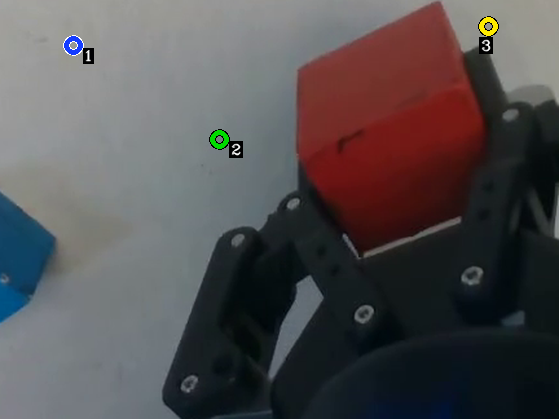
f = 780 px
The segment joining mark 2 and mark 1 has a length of 7.3 centimetres.
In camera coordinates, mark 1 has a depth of 33.8 centimetres.
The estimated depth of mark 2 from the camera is 36.3 centimetres.
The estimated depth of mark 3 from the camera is 33.3 centimetres.
